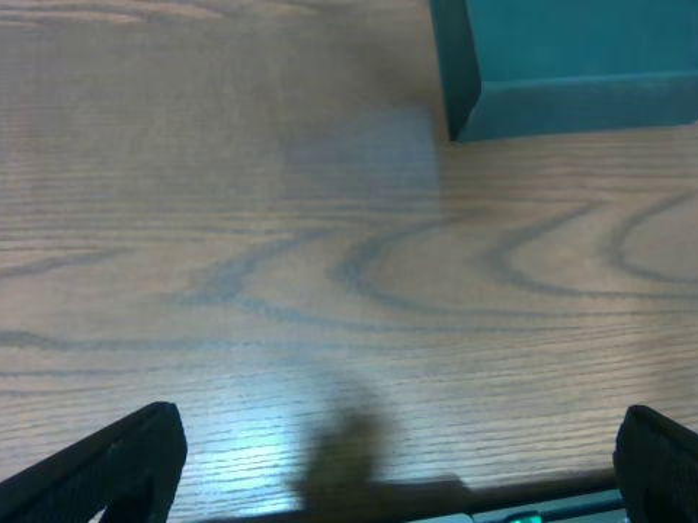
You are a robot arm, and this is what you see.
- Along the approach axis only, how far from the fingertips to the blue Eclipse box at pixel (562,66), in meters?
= 0.245
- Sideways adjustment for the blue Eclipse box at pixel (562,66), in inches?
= right 4.1
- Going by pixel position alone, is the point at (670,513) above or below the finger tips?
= below
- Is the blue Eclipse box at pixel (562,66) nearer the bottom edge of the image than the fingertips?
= no
